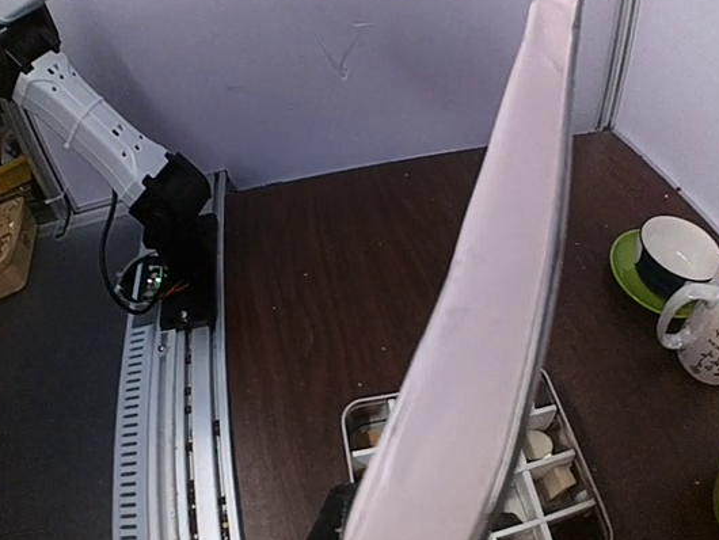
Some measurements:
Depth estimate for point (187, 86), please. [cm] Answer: About 62 cm.
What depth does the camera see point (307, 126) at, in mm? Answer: Somewhere near 704 mm.
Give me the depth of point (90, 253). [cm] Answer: Roughly 62 cm.
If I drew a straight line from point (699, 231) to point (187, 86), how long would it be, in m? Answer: Somewhere around 0.73 m.
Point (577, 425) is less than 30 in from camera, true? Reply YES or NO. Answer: YES
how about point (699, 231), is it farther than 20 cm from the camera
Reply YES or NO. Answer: YES
